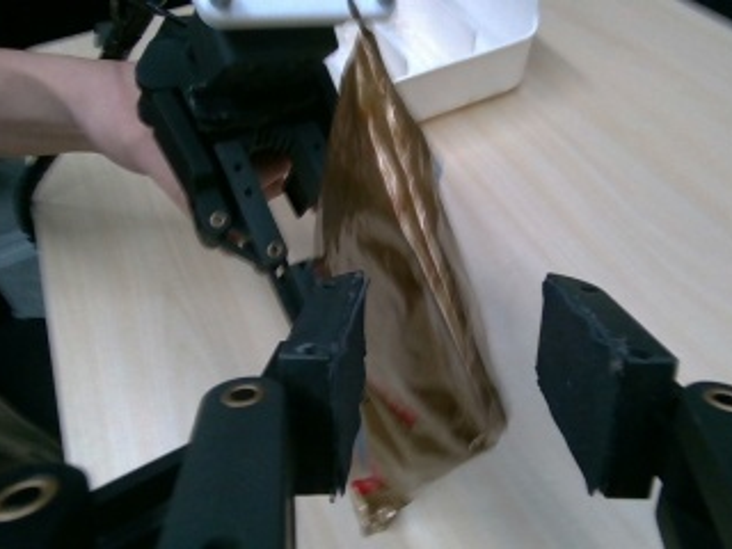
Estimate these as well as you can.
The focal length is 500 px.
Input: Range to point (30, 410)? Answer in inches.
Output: Somewhere near 14.1 inches.
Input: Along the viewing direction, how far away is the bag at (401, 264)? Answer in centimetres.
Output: I'd say 11.9 centimetres.
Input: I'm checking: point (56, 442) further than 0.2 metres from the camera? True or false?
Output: True
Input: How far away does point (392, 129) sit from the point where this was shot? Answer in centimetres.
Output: 11.3 centimetres from the camera.
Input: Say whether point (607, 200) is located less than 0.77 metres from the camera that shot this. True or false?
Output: True
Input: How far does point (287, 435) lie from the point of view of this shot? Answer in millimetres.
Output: It's roughly 62 millimetres from the lens.
